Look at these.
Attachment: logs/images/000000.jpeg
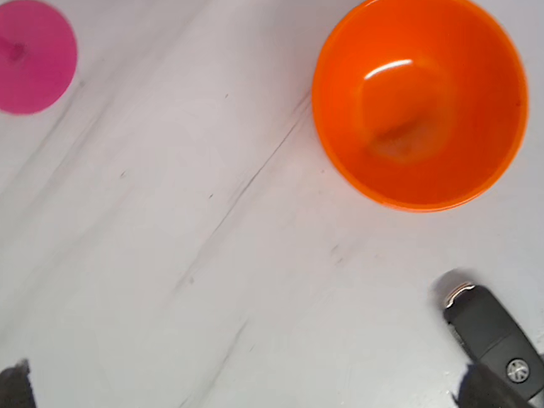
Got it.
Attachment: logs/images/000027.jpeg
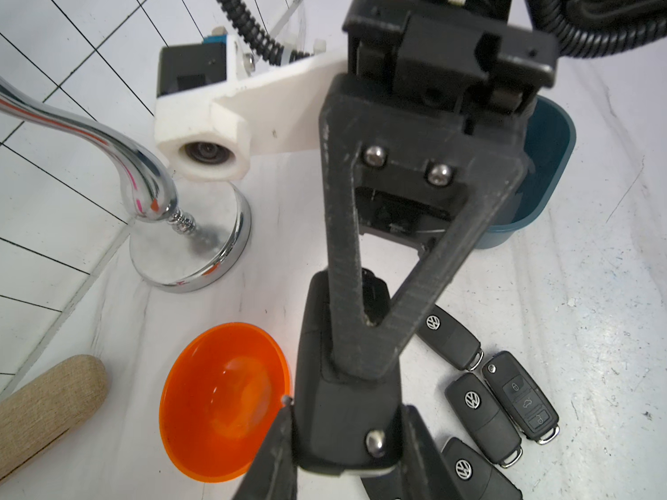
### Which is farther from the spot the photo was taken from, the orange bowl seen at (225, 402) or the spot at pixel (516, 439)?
The orange bowl seen at (225, 402) is further.

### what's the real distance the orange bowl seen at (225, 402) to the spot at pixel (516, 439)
Roughly 9.8 in.

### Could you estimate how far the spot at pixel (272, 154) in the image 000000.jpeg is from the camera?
It's about 10.7 in away.

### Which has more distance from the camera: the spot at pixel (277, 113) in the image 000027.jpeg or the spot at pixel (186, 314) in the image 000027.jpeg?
The spot at pixel (186, 314) in the image 000027.jpeg sits farther back.

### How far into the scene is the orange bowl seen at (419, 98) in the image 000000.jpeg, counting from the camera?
Estimated at 10.5 in.

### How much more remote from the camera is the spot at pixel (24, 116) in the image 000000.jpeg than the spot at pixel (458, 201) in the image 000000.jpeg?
It's 1.5 in farther away.

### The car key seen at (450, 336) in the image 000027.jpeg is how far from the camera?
Estimated at 10.6 in.

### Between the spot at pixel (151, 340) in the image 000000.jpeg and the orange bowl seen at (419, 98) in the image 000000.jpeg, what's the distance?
Estimated: 8.6 in.

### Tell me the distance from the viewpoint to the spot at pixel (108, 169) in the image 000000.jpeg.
I'd estimate 10.5 in.

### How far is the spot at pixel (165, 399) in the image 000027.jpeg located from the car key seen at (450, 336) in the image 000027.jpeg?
About 9.8 in, straight-line.

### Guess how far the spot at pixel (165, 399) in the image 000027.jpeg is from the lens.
Approximately 10.0 in.

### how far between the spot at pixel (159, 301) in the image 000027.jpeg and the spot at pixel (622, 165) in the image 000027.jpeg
Best guess: 21.3 in.

